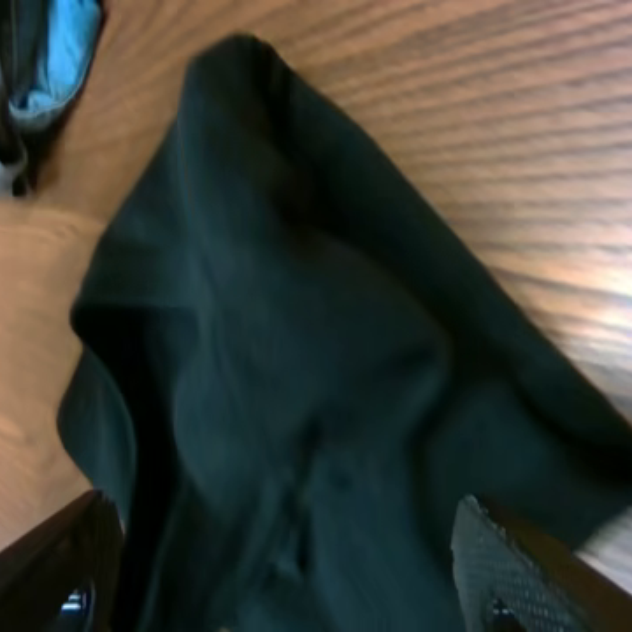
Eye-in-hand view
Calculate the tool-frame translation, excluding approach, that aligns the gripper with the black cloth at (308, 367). Right: 8 mm, then down: 38 mm.
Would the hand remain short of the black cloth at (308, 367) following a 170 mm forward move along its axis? Nope.
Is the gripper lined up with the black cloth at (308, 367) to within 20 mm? Nope.
